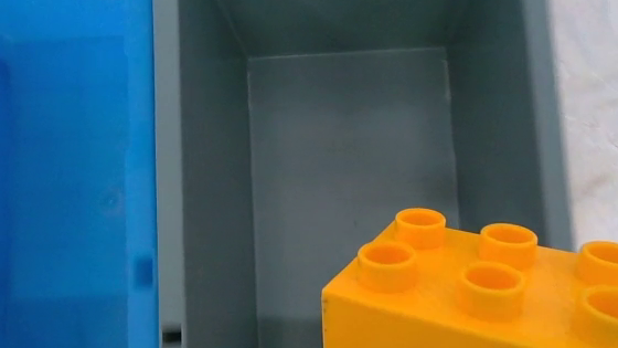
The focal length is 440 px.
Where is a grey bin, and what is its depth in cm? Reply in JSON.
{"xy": [334, 96], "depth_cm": 27.3}
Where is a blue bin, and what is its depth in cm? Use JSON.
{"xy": [80, 343], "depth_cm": 26.2}
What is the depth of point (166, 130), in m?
0.16
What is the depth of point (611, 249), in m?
0.08
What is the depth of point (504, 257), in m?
0.08
